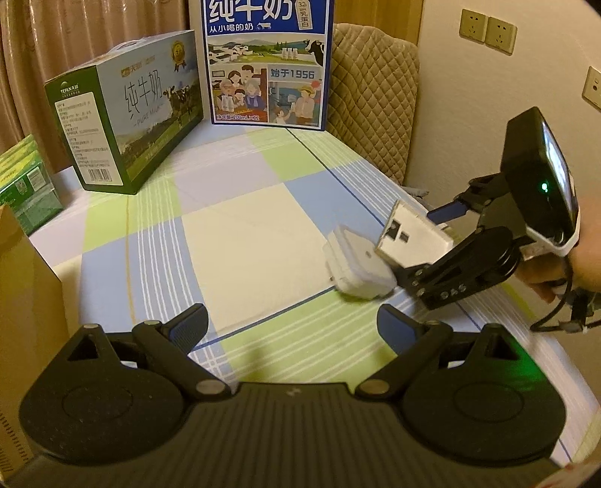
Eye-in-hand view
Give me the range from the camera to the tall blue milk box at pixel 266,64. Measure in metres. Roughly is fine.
From the lens, the tall blue milk box at pixel 266,64 is about 0.42 m away.
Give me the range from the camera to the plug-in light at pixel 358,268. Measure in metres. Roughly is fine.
From the lens, the plug-in light at pixel 358,268 is about 0.23 m away.
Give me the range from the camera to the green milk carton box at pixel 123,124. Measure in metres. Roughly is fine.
From the lens, the green milk carton box at pixel 123,124 is about 0.30 m away.
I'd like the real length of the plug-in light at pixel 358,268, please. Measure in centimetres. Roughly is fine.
End to end, the plug-in light at pixel 358,268 spans about 8 cm.
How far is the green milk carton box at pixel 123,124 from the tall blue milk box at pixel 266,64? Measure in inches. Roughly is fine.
From the green milk carton box at pixel 123,124 to the tall blue milk box at pixel 266,64 it is 10 in.
